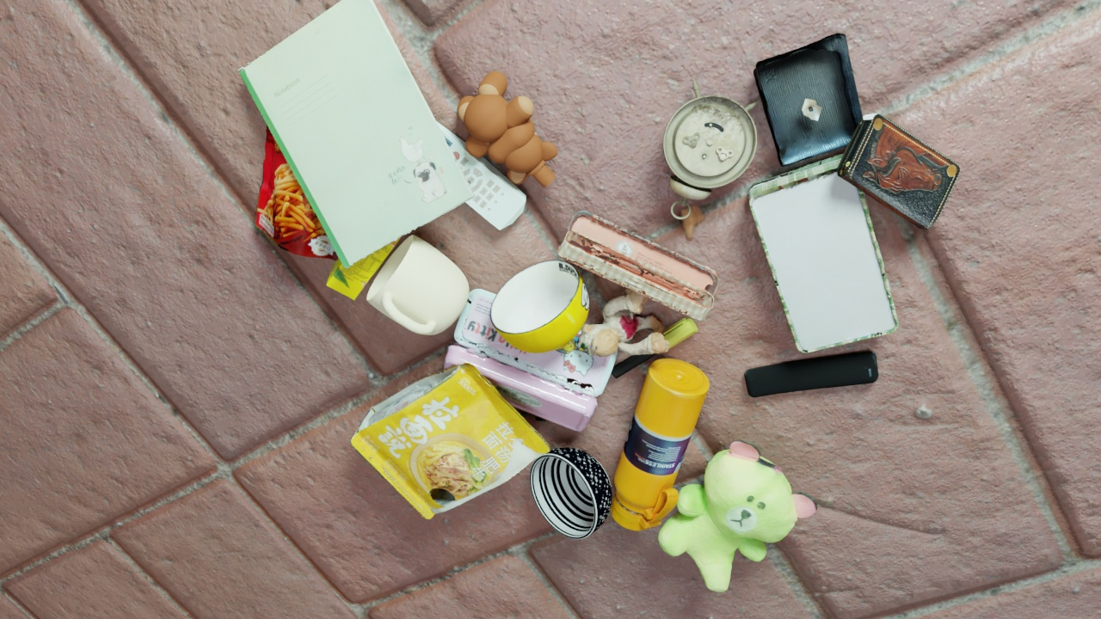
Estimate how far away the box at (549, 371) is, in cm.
98.3
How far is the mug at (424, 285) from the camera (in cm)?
93.6
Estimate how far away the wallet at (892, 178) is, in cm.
78.9
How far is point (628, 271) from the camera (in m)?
0.87
